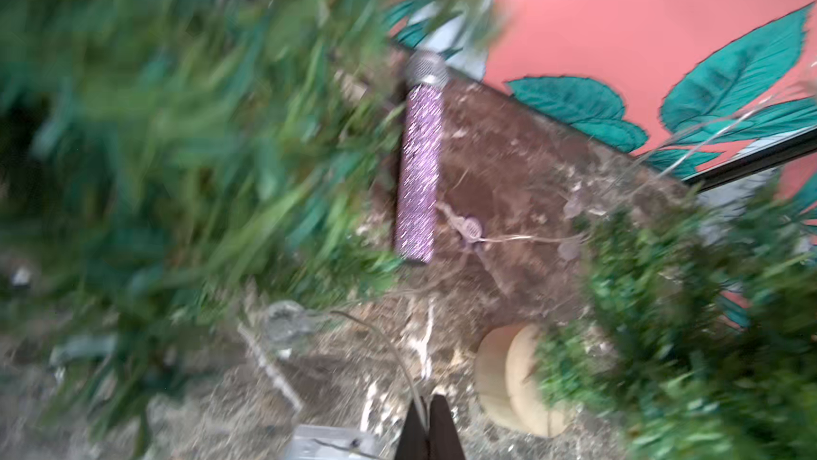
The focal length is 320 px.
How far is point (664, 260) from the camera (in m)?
0.177
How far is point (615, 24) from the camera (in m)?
0.420
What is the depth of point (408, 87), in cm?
36.6
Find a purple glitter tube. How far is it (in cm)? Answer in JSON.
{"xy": [428, 72], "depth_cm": 35.9}
